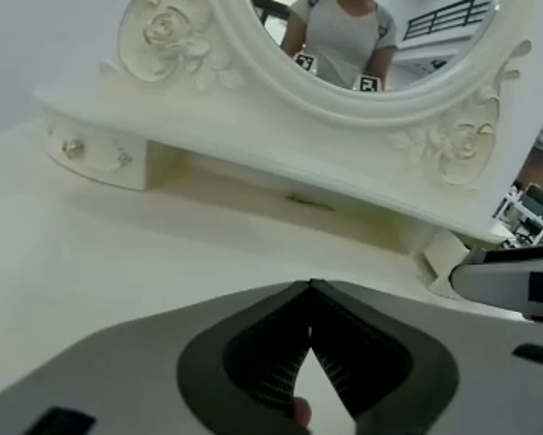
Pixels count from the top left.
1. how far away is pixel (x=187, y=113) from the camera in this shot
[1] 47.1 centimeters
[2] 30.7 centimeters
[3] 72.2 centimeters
2
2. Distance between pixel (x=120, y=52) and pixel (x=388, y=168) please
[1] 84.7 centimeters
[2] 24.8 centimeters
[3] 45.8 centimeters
3
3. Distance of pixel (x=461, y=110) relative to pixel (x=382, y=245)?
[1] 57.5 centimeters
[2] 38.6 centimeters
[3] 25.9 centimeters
3
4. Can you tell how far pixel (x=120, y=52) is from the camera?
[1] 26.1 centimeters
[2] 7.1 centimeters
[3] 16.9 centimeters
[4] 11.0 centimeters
1
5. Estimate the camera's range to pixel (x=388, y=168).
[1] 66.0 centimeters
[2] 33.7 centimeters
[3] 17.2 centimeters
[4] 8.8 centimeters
2
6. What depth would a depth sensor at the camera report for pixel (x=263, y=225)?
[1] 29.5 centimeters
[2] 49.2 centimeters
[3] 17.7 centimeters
1
